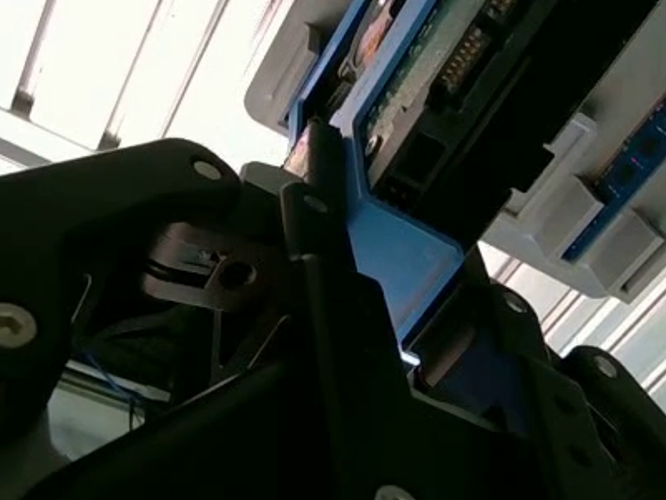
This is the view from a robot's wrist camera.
camera range to the point at x=175, y=233 (inches): 4.0
more distant: the point at x=665, y=105 or the point at x=158, y=279: point at x=665, y=105
spatial distance the point at x=665, y=105 to the point at x=382, y=480 (inches): 10.3
the point at x=509, y=30 camera depth (inches): 4.6
the point at x=565, y=326 range from camera (inches): 13.8
farther from camera (the point at x=585, y=156 vs the point at x=382, y=480): point at x=585, y=156
